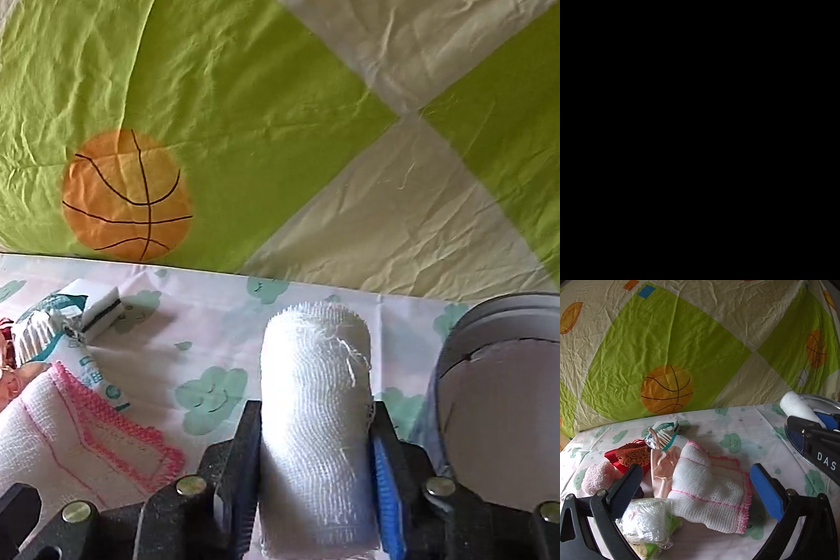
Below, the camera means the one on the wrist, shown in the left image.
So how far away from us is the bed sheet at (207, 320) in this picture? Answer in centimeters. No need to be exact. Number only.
32
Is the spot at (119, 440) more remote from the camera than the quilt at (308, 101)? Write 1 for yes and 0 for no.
0
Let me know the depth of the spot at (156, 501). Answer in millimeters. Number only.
70
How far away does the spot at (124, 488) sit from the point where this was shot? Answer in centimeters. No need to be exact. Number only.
16
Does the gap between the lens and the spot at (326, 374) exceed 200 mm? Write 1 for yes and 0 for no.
0
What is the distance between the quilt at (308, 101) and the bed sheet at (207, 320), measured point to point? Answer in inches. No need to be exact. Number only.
8
